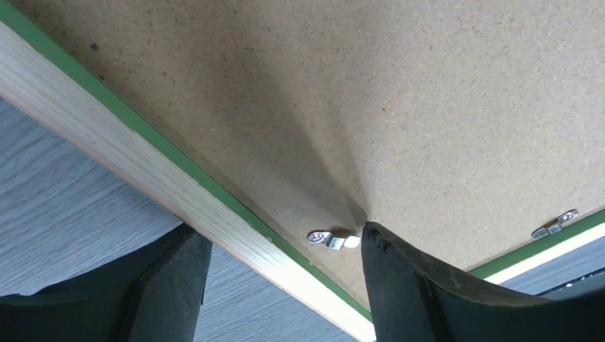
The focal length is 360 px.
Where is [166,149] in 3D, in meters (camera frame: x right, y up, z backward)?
(-0.042, 0.007, -0.110)

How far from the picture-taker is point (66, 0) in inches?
3.20

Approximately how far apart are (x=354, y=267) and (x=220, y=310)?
0.252 feet

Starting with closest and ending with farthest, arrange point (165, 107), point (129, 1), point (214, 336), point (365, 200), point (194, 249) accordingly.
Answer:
1. point (129, 1)
2. point (165, 107)
3. point (194, 249)
4. point (365, 200)
5. point (214, 336)

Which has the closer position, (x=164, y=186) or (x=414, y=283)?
(x=414, y=283)

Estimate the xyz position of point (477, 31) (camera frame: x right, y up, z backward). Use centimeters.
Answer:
(5.2, 4.1, -11.0)

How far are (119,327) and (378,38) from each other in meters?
0.10

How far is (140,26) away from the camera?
0.290 ft

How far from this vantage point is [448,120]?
134 mm

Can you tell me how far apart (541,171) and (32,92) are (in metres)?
0.19

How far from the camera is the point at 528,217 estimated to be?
0.19 meters

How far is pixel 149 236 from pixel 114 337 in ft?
0.27

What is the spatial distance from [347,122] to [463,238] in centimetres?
10.9

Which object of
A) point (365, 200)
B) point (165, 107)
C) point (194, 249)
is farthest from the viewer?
point (365, 200)

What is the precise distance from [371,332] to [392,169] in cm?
12.2

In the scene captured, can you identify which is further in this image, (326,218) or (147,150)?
(326,218)

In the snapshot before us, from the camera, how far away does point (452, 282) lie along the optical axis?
82mm

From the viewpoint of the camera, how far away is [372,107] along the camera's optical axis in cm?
12.2

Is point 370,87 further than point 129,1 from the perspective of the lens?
Yes

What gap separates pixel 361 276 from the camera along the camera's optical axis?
7.57 inches

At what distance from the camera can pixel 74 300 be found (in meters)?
0.06

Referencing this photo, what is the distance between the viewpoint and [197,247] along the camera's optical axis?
13.3 centimetres

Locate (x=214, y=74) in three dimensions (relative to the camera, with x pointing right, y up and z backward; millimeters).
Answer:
(-25, 27, -102)
